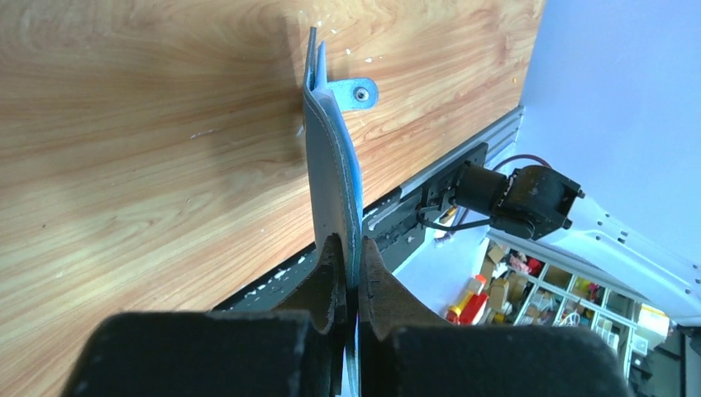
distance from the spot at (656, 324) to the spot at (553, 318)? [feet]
~4.2 feet.

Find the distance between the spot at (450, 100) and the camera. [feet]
~1.4 feet.

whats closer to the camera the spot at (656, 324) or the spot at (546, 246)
The spot at (546, 246).

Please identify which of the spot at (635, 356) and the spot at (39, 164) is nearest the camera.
The spot at (39, 164).

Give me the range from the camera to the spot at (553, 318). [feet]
~14.0 feet.

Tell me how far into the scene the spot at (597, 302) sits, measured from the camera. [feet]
~14.6 feet.

